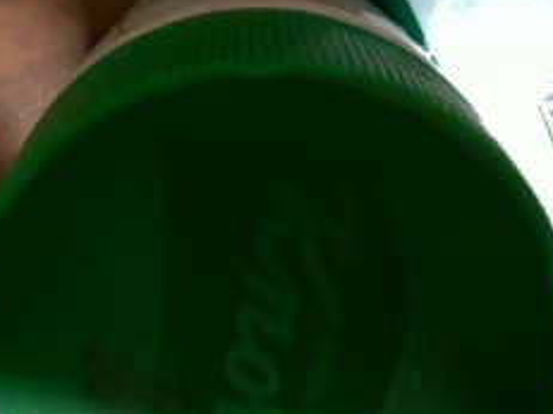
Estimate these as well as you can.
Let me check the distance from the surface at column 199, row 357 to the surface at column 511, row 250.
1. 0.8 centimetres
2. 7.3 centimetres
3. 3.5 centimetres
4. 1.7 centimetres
3.
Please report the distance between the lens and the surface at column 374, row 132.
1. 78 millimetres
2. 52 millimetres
1.
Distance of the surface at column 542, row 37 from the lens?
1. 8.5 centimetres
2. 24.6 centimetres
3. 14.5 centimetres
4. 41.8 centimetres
3.
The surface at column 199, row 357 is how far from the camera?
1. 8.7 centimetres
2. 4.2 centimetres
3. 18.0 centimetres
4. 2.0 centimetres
1.
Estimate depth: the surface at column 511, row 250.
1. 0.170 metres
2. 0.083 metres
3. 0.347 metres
2.
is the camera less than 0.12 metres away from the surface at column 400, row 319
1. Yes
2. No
1.
